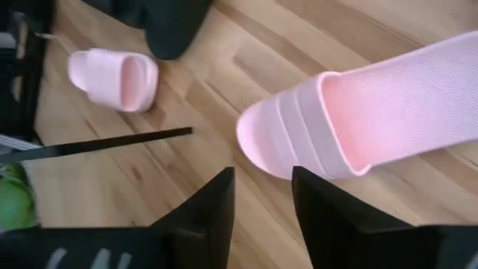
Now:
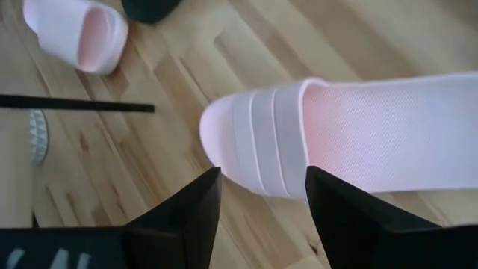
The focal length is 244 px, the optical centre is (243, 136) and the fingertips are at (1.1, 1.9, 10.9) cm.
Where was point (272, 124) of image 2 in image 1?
[301, 118]
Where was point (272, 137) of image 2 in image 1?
[303, 130]
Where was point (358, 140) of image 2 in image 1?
[380, 115]
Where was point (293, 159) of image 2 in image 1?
[326, 145]
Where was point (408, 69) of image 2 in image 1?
[410, 44]
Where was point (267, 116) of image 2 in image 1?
[295, 113]
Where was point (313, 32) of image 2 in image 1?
[318, 33]
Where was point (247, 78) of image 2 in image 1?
[269, 84]
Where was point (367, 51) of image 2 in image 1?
[369, 38]
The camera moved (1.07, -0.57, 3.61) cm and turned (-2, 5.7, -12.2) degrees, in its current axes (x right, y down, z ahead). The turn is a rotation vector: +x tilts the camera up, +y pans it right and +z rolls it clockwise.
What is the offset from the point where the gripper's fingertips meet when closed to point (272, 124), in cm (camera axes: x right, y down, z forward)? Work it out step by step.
In image 1: (301, 118)
Lens distortion: small
Without the rotation = (301, 118) rotated by (2, -5.7, 12.2) degrees = (279, 120)
Parallax in x = 279 - 272 = 7 px, too small to triangulate
Estimated depth: about 19.1 cm
Right of the camera = (x - centre x) * depth / focal length = (272 - 243) * 19.1 / 244 = 2.3 cm
Down from the camera = (y - centre y) * depth / focal length = (124 - 136) * 19.1 / 244 = -0.9 cm
Offset = (right, down, depth) - fingertips = (2.3, -0.9, 19.1) - (1.1, 1.9, 10.9) = (1.2, -2.8, 8.2) cm
Would closing now pinch that exact spot? no
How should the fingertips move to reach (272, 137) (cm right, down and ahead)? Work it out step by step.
In image 1: (303, 130)
Lens distortion: small
Without the rotation = (303, 130) rotated by (2, -5.7, 12.2) degrees = (279, 132)
Parallax in x = 279 - 272 = 7 px, too small to triangulate
Estimated depth: about 19.3 cm
Right of the camera = (x - centre x) * depth / focal length = (272 - 243) * 19.3 / 244 = 2.3 cm
Down from the camera = (y - centre y) * depth / focal length = (137 - 136) * 19.3 / 244 = 0.1 cm
Offset = (right, down, depth) - fingertips = (2.3, 0.1, 19.3) - (1.1, 1.9, 10.9) = (1.2, -1.8, 8.4) cm
Would closing now pinch that exact spot? no
